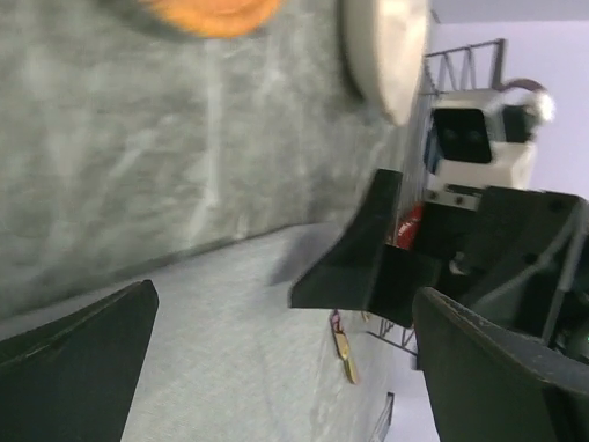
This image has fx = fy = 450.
Which is farther from the spot the photo was taken from, the spot at pixel (522,413) or the spot at pixel (251,1)?
=> the spot at pixel (251,1)
Which is farther from the spot the photo was taken from, the spot at pixel (488,316) or the spot at pixel (86,67)?
=> the spot at pixel (488,316)
Which is farther from the spot the photo was taken from, the spot at pixel (141,382) or the spot at pixel (236,324)?
=> the spot at pixel (236,324)
Is the spot at pixel (199,58) more distant from the camera than 49 cm?
=> no
How far from the spot at pixel (236,324) is the spot at pixel (86,67)?
=> around 16.3 cm
